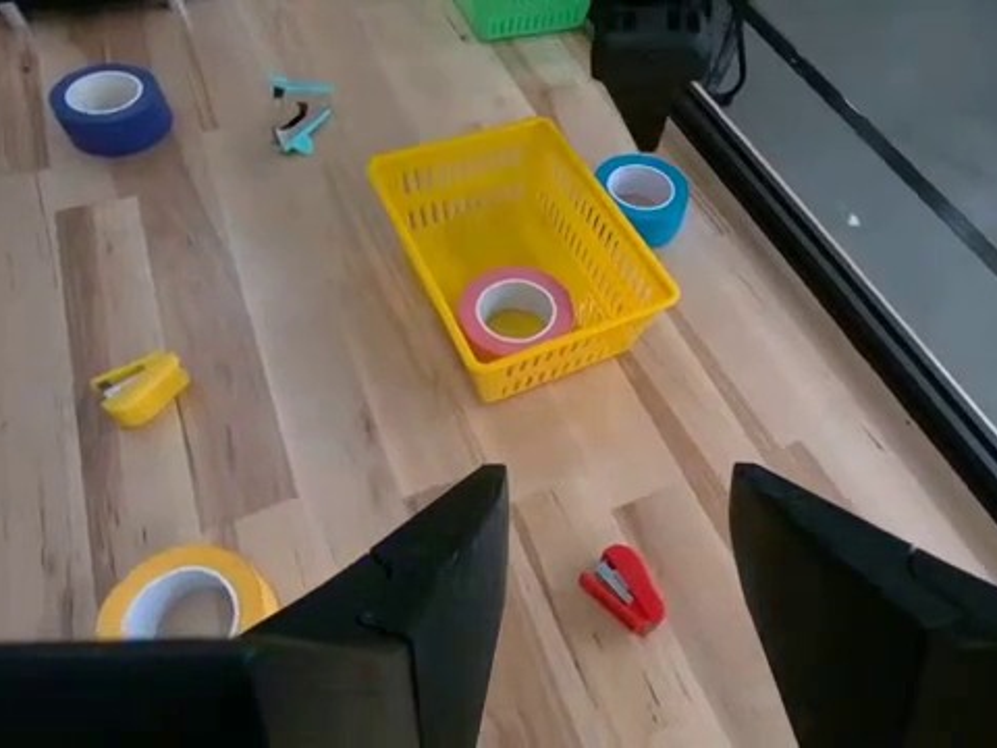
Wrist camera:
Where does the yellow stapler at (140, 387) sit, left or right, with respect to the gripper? left
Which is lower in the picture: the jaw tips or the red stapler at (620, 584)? the red stapler at (620, 584)
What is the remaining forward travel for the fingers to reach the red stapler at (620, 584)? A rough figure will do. 15 centimeters
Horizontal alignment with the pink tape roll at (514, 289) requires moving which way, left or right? left
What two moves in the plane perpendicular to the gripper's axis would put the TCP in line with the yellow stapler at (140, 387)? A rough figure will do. left 21 centimeters and down 6 centimeters
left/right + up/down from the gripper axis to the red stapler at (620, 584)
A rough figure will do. right 1 centimeter and down 14 centimeters
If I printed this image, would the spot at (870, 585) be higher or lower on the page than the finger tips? lower
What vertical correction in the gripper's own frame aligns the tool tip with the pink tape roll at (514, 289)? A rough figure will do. down 3 centimeters
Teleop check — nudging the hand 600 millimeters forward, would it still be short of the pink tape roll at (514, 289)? no
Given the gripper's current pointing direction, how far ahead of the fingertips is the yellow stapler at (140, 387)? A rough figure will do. 20 centimeters
